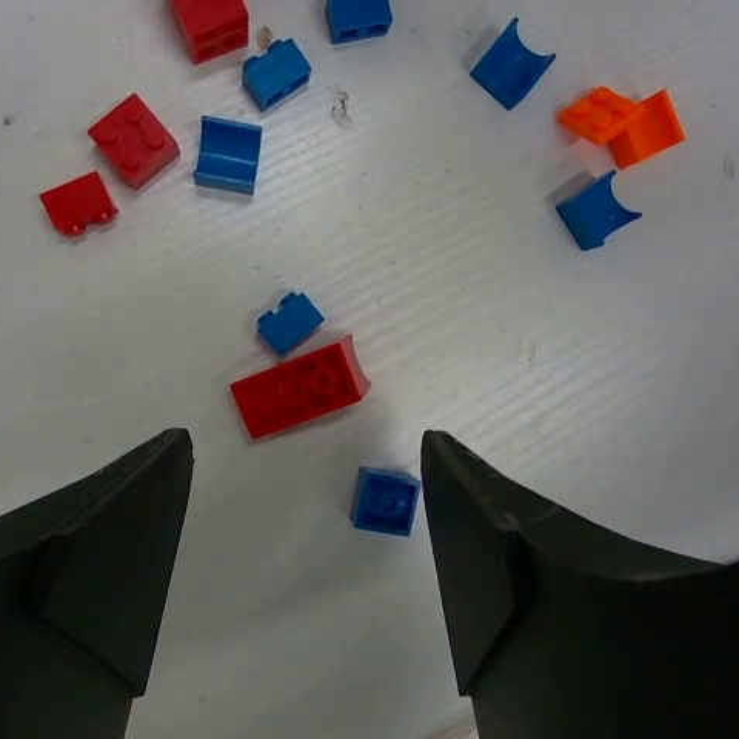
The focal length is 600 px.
If a detector's box for the orange brick @ (602,114) landed squarely on the small blue brick @ (387,496), is the box displaced to the left or right of where it belongs? left
Which direction, left or right in the image, do you nudge the orange brick @ (602,114) to move it farther from the small blue brick @ (387,496)? right
